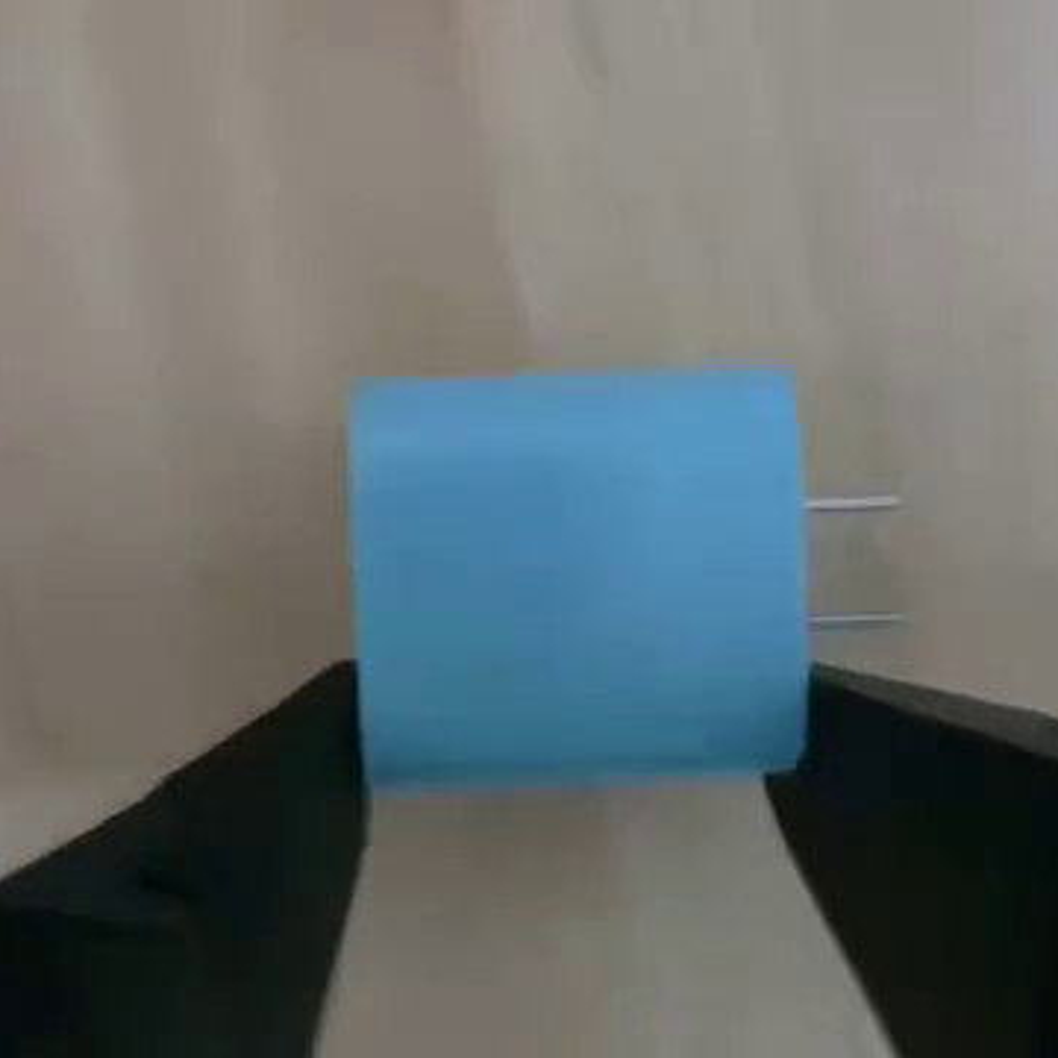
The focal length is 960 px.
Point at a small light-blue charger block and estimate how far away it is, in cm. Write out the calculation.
Position in the image: (580, 501)
Opposite edges: (354, 584), (804, 572)
Size in the image = √((804 - 354)² + (584 - 572)²) = 450 px
Physical size ≈ 4.3 cm
Distance = focal length · physical size / size in the image = 960 · 4.3 / 450 = 9.2 cm
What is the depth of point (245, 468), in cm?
11.5
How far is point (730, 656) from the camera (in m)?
0.091
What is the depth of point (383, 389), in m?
0.094
